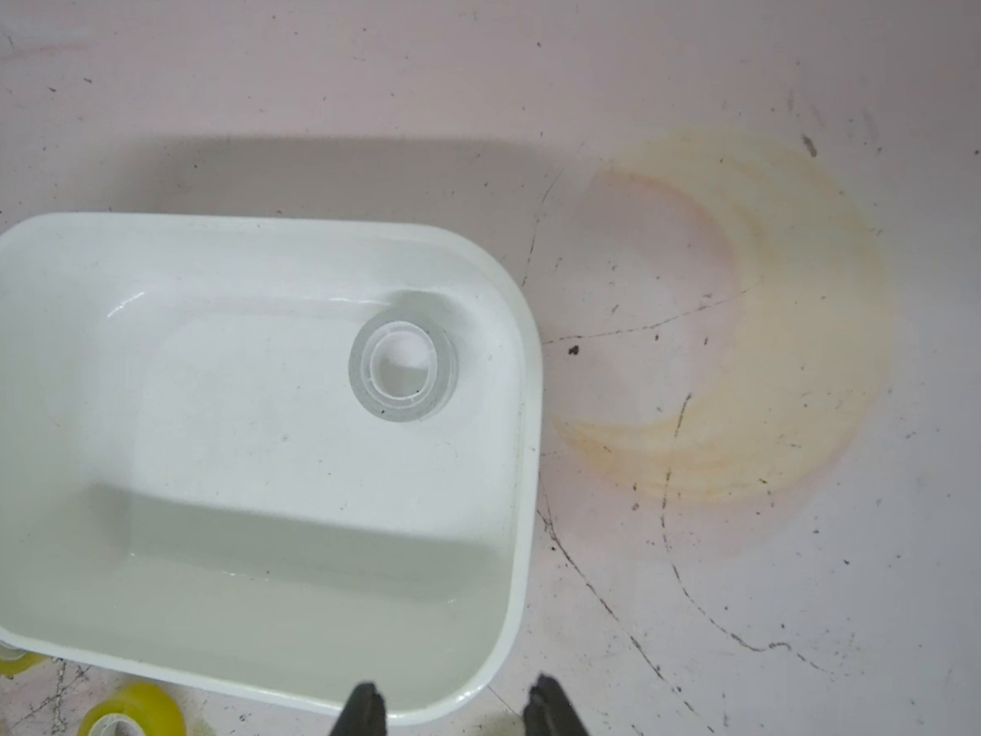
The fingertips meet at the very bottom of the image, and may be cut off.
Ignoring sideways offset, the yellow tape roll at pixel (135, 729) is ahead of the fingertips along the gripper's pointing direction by 0.122 meters.
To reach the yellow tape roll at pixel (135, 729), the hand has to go left.
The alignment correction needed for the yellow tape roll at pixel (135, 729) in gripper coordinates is 0.165 meters to the left and 0.186 meters down.
